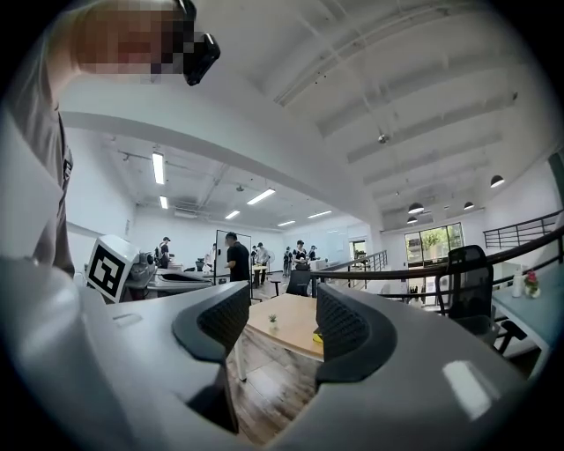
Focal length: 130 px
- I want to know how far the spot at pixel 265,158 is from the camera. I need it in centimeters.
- The distance from the camera to the spot at pixel 265,158 is 140.0 cm.
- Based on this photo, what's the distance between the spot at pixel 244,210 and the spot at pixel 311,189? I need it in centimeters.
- A string stretched from the spot at pixel 244,210 to the spot at pixel 311,189 would measure 490.6 cm.
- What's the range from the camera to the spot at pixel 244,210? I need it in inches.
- Measured from the camera, the spot at pixel 244,210 is 250.2 in away.
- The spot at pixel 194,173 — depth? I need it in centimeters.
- From the lens, the spot at pixel 194,173 is about 342.3 cm away.
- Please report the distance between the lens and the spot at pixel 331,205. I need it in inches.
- From where the picture was taken, the spot at pixel 331,205 is about 107.0 in away.
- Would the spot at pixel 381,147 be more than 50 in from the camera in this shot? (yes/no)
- yes
